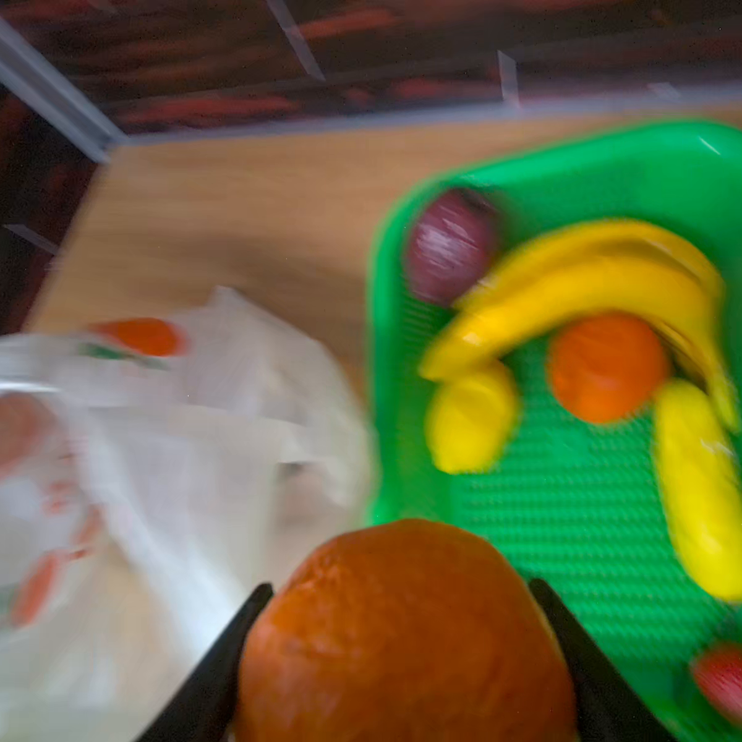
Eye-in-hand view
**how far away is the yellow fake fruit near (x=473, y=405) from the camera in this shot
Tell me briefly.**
Maybe 0.298m.

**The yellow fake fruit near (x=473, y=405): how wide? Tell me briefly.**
Around 0.070m across.

